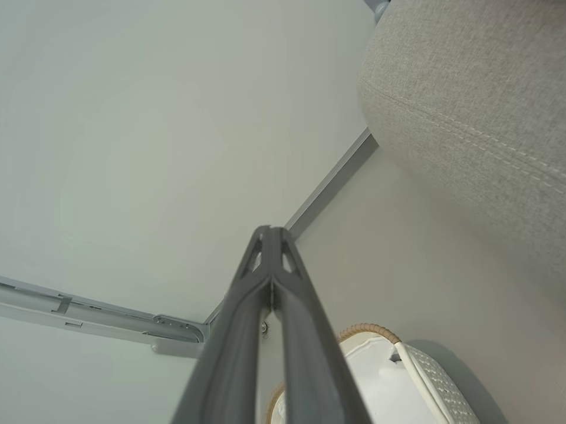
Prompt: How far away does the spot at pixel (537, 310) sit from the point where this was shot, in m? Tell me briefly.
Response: It's roughly 0.384 meters from the lens.

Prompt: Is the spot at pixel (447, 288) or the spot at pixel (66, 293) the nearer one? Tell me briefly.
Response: Looks like the spot at pixel (447, 288).

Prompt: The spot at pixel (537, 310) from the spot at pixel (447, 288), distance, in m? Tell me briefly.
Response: About 0.117 meters.

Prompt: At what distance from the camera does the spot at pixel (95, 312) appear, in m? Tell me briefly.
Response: 0.730 meters or so.

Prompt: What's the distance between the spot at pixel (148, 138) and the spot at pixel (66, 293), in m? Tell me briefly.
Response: It's about 0.498 meters.

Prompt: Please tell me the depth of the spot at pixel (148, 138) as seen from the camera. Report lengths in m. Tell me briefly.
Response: I'd say 0.559 meters.

